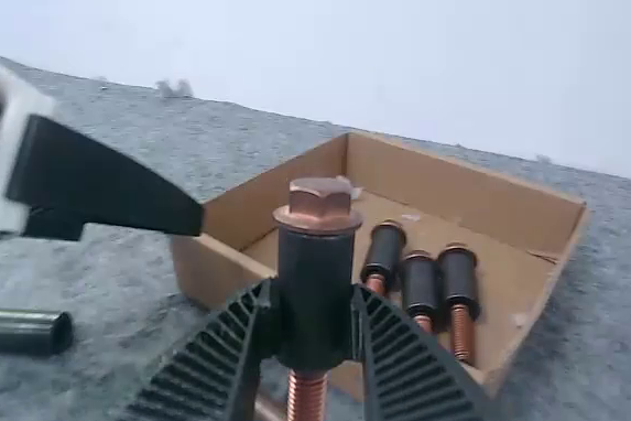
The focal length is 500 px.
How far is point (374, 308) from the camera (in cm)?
11.8
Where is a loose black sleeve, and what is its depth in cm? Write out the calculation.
Location: (23, 330)
Opposite edges: (25, 353), (27, 309)
Apparent size = √((27 - 25)² + (353 - 309)²) = 44 px
True size ≈ 1.7 cm
Distance from the camera = focal length × true size / apparent size = 500 × 1.7 / 44 = 19.3 cm
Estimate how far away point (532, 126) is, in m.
0.382
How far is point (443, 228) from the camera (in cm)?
29.2
